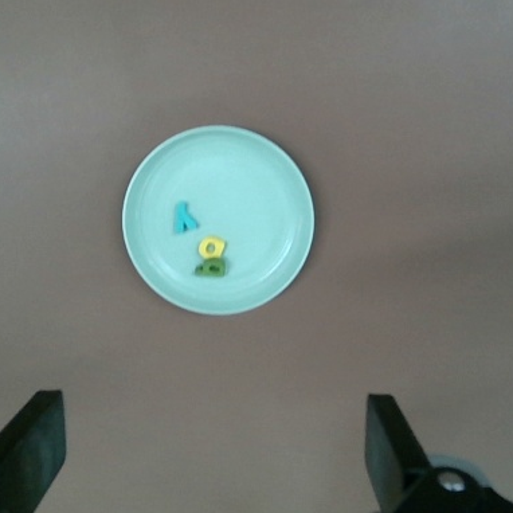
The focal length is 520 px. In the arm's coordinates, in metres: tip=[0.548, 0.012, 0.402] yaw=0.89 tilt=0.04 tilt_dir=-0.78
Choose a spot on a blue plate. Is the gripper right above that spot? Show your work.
Blue plate: at (246, 194)
Where the gripper would land: (242, 216)
Gap right in the picture ≈ 0.005 m
Gap up in the picture ≈ 0.024 m
Picture right, in the arm's axes = (cos(yaw), sin(yaw)) = (cos(0.89), sin(0.89)) = (0.629, 0.777)
Picture up, in the arm's axes = (-sin(yaw), cos(yaw)) = (-0.777, 0.629)
Move = gap right · picture right + gap up · picture up = 0.005 · (0.629, 0.777) + 0.024 · (-0.777, 0.629) = (-0.016, 0.019) m
Goal = tip + move = (0.548, 0.012) + (-0.016, 0.019) = (0.532, 0.031) m
Length of the move = √((-0.016)² + 0.019²) = 0.025 m
Lined up (within 0.02 m)? 0.025 ≥ 0.02, so no
